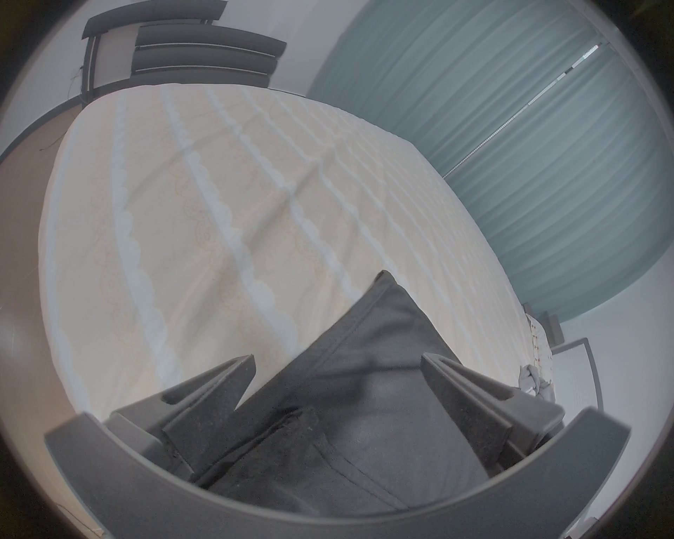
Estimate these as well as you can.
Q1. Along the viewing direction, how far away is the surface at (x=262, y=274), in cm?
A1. 13.5 cm.

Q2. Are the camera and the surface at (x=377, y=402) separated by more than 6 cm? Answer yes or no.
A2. Yes.

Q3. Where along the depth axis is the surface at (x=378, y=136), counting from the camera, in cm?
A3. 56.9 cm.

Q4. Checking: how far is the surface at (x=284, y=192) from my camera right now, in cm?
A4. 18.3 cm.

